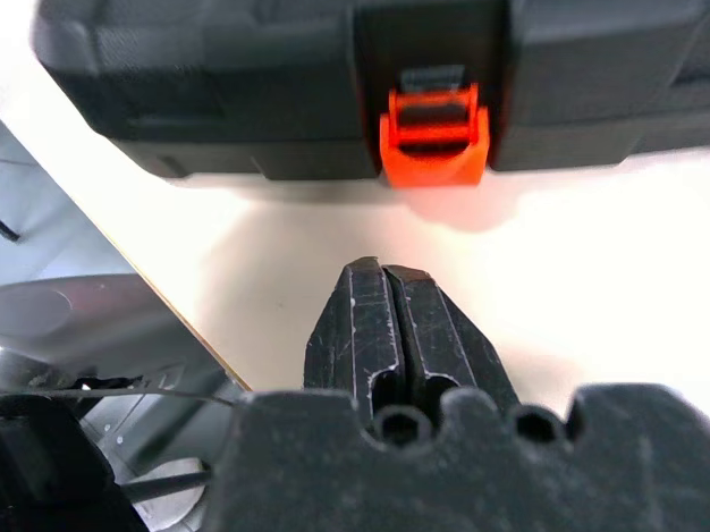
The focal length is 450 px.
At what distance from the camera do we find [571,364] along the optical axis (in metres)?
0.125

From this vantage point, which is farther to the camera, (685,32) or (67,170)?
(67,170)

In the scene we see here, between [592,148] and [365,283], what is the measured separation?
0.089 meters

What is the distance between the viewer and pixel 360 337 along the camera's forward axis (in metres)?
0.066

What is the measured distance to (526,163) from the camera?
0.137 m

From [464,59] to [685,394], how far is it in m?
0.102

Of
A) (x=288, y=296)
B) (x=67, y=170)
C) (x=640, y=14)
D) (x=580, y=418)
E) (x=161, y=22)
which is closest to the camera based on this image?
(x=580, y=418)

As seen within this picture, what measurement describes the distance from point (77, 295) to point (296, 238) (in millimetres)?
287

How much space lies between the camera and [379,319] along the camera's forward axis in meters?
0.069

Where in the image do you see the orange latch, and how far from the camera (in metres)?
(434, 138), 0.121 metres

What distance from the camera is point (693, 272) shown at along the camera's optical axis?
124mm

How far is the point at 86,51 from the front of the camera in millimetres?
122

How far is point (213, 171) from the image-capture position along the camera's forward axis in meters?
0.166

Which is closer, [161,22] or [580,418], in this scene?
[580,418]

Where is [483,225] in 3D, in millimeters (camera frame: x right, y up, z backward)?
(41, 13, -144)

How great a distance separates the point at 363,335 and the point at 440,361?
0.038 feet

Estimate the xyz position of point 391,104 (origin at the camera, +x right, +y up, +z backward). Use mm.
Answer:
(10, 41, -116)

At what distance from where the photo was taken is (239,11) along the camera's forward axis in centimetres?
11.1
